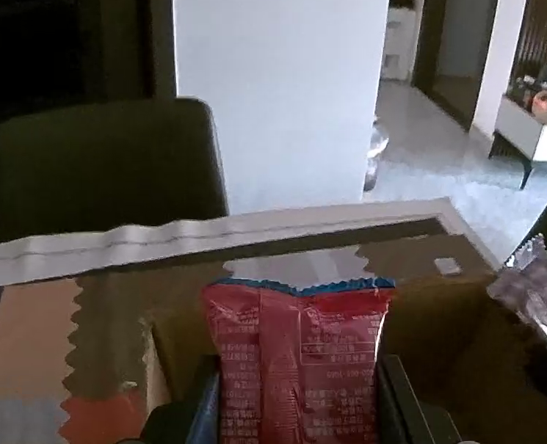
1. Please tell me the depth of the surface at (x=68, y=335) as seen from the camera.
42 centimetres.
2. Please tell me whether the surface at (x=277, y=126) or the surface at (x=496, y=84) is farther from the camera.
The surface at (x=496, y=84).
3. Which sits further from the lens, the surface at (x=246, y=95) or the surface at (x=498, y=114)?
The surface at (x=498, y=114).
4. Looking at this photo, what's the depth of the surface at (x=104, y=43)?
130 centimetres.
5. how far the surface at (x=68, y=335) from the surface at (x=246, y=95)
100 centimetres.
